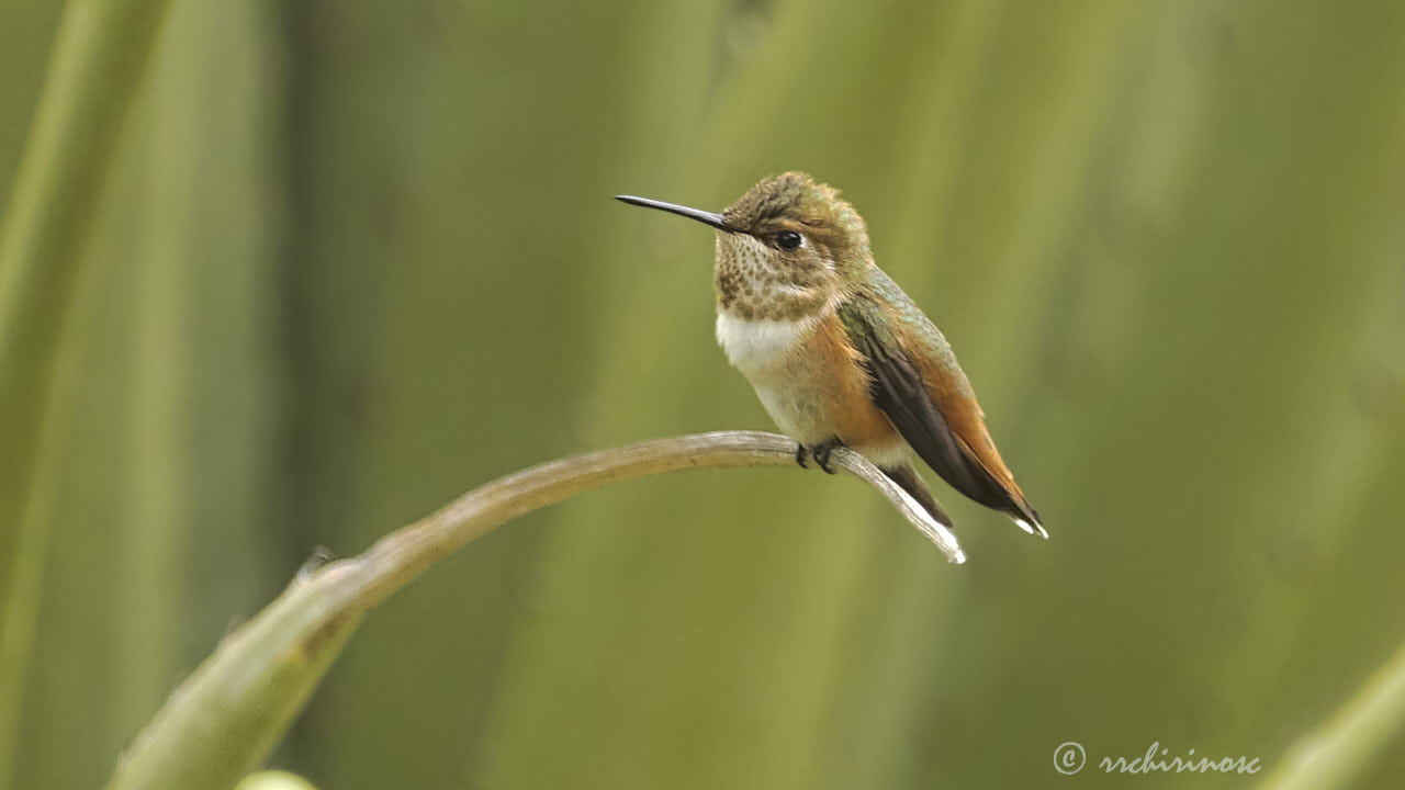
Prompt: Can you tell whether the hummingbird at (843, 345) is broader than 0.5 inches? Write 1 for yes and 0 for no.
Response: 1

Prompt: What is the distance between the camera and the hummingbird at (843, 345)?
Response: around 12.6 inches

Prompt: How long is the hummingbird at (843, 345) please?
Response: around 3.1 inches

